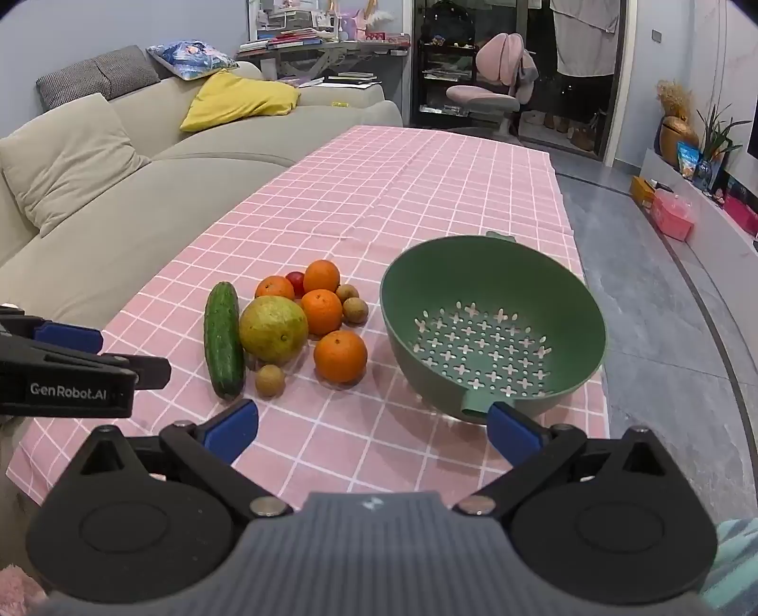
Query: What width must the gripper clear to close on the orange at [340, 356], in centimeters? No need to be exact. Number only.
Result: 5
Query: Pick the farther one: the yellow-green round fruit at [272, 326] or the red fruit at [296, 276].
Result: red fruit
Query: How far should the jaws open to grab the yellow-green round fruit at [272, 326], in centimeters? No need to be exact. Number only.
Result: 6
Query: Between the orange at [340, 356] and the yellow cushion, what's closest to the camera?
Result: orange
